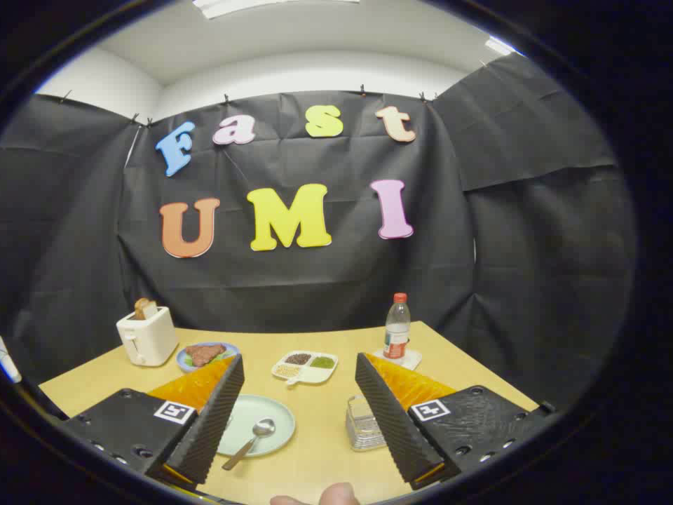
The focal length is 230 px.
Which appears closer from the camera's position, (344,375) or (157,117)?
(344,375)

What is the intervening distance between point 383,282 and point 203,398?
93.9cm

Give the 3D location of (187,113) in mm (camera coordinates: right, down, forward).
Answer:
(-848, -992, 872)

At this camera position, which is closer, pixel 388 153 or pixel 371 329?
pixel 371 329

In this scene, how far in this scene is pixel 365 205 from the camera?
96.8 centimetres

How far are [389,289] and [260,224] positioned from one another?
2.114ft

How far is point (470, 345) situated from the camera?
90.3cm

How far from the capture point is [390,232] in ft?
3.189

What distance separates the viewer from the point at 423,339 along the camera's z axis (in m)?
0.670

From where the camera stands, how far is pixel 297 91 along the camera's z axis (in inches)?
37.23

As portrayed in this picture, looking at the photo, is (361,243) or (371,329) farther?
(361,243)

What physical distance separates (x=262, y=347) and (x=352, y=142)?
1.074 m

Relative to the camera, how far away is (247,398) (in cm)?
33.4

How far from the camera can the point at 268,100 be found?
3.057ft

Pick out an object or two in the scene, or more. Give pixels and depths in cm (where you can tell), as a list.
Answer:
- metal spoon (250, 442)
- red-capped bottle (397, 330): 51.3 cm
- wire cutlery holder (364, 424)
- pale green plate (258, 409): 31.5 cm

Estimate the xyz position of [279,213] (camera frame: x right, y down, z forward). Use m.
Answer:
(-0.239, -0.191, 0.926)

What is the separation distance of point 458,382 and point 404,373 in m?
0.457

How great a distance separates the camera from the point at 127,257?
776 millimetres
